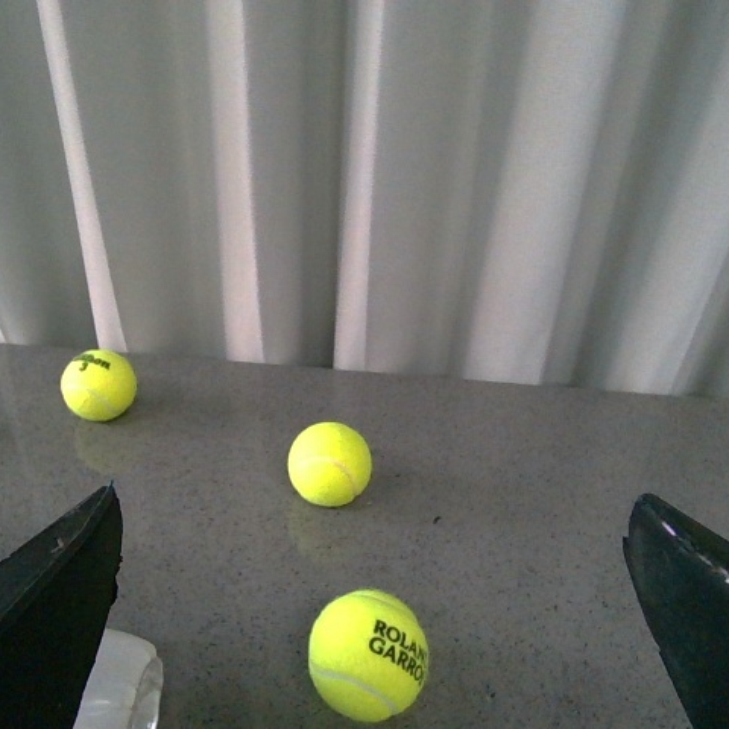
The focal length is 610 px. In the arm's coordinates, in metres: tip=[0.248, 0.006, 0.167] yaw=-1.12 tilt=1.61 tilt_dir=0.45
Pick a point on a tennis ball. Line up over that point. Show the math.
Tennis ball: at (366, 649)
Going straight down, the gripper lands: below the image
Offset right in the image ≈ 0.015 m
Offset up in the image ≈ 0.129 m
Image right, in the arm's axes = (cos(yaw), sin(yaw)) = (cos(-1.12), sin(-1.12)) = (0.436, -0.900)
Image up, in the arm's axes = (-sin(yaw), cos(yaw)) = (0.900, 0.436)
Move = offset right * image right + offset up * image up = 0.015 * (0.436, -0.900) + 0.129 * (0.900, 0.436) = (0.123, 0.043) m
Target = tip + move = (0.248, 0.006) + (0.123, 0.043) = (0.371, 0.049) m
Distance to move = sqrt(0.123^2 + 0.043^2) = 0.130 m
Lined up before moving (within 0.02 m)? 0.130 >= 0.02, so no
